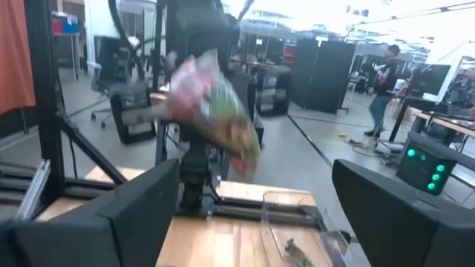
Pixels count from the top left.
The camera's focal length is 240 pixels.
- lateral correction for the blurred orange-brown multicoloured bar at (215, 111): left: 29 mm
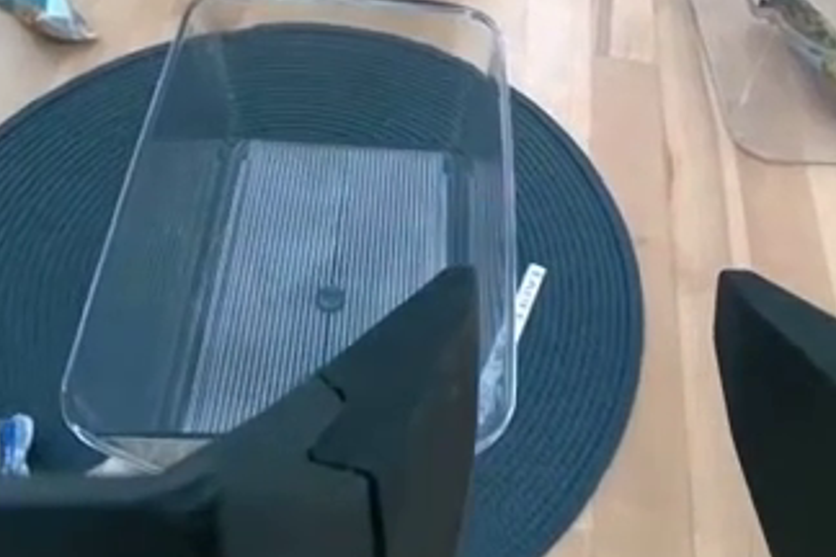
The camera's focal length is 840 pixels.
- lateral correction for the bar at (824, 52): right: 166 mm
